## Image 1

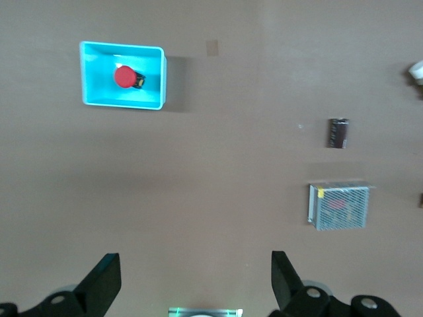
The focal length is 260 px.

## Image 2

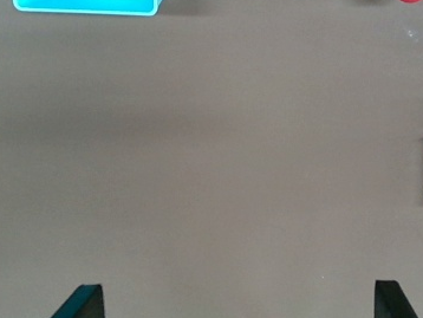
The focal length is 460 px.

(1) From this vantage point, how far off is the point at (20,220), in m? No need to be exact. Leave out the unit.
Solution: 0.67
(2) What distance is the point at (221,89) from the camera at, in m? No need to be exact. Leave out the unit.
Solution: 0.56
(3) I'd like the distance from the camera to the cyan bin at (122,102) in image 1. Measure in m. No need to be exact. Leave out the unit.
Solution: 0.51
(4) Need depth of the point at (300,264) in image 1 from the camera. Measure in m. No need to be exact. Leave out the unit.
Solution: 0.64
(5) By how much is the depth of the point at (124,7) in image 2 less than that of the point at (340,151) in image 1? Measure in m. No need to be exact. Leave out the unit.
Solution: 0.08
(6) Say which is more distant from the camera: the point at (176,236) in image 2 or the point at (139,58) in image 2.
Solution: point at (176,236) in image 2
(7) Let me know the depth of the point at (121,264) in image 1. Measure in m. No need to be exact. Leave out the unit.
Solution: 0.64
